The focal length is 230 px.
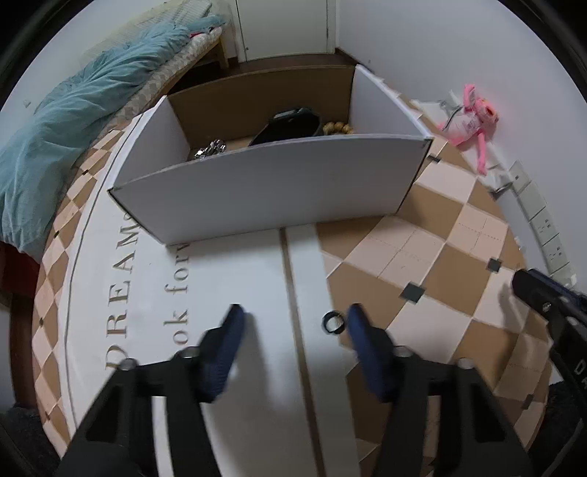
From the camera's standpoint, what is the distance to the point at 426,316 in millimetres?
118

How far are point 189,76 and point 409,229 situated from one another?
2342mm

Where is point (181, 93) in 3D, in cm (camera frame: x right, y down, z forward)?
(-9.9, -13.7, 14.4)

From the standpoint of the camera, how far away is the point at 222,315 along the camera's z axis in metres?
0.127

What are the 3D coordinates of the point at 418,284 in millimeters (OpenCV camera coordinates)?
(79, 23, 129)

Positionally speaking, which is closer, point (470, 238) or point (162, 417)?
point (162, 417)

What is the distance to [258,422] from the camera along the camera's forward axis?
0.321 feet

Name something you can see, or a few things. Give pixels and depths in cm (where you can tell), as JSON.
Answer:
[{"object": "teal duvet", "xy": [66, 121]}, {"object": "white cardboard box", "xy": [278, 191], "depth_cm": 11.8}, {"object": "small black ring", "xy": [333, 323]}, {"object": "silver chain", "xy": [211, 148]}]

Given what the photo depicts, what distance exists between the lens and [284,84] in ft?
0.515

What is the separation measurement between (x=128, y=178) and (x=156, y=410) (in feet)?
0.488

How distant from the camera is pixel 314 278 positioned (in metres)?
0.136

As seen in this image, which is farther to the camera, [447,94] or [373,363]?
[447,94]

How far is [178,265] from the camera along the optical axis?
14.4cm

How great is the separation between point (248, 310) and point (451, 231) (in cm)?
15.7

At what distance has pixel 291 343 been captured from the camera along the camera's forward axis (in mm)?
119

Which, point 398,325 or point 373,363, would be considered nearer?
point 373,363

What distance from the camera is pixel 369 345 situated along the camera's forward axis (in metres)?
0.084

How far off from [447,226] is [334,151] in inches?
4.50
